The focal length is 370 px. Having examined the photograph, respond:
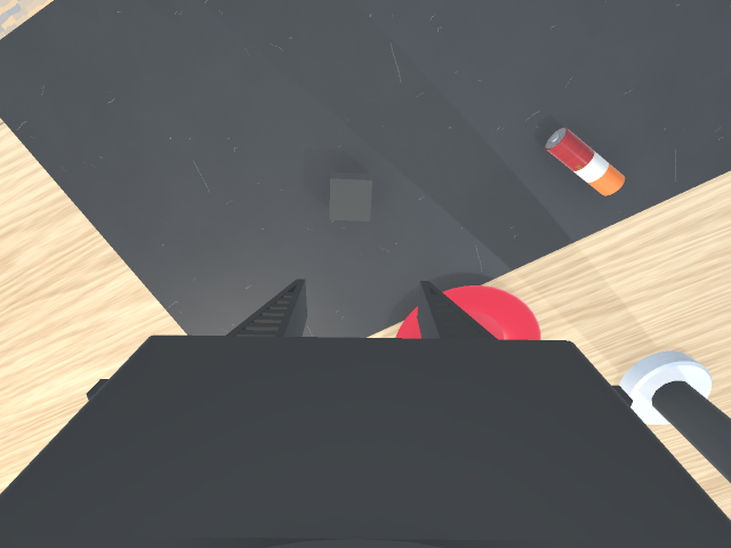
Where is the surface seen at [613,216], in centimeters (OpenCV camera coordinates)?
(23.0, -5.3, 34.1)

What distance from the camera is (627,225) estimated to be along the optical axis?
0.35m

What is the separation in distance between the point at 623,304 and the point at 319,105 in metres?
0.36

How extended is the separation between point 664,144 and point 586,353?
21.8 cm

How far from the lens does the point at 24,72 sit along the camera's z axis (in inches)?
11.06

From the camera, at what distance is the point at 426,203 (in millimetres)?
331

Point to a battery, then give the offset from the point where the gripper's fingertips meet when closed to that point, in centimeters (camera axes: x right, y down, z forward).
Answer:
(585, 161), offset (18.0, -10.1, 15.7)

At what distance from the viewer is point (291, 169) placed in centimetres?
31.6

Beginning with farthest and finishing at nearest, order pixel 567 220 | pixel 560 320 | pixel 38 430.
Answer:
1. pixel 38 430
2. pixel 560 320
3. pixel 567 220

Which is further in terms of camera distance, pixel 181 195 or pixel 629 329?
pixel 629 329

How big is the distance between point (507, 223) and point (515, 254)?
33 mm

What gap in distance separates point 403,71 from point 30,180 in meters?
0.33

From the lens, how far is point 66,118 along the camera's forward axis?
0.29m

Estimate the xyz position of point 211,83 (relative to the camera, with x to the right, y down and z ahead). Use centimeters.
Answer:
(-12.0, -14.8, 28.8)

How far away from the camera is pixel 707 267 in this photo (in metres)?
0.37

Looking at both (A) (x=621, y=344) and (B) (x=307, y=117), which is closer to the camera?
(B) (x=307, y=117)

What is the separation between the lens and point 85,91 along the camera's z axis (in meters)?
0.29

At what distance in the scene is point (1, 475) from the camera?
0.45 m
